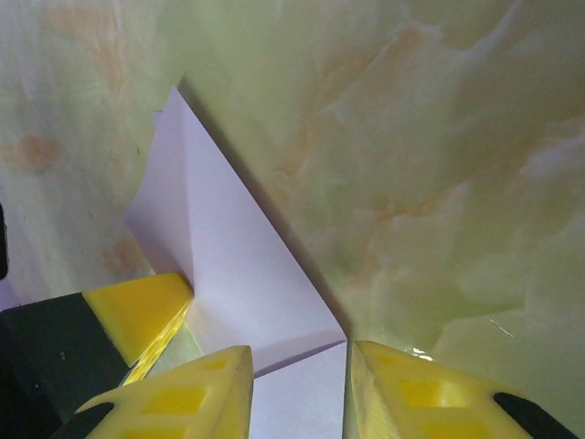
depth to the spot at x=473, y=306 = 3 in
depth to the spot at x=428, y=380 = 3 in
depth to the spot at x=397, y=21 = 3 in
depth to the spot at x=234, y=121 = 4 in
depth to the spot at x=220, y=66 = 4 in
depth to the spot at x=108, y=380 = 5 in
